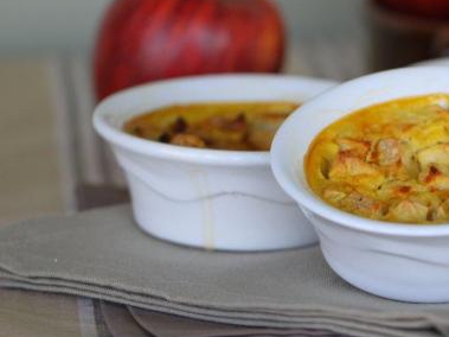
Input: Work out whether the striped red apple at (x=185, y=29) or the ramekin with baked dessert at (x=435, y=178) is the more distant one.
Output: The striped red apple is more distant.
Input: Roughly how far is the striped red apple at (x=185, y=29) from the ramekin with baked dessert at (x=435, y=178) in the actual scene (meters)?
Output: ~0.221 meters
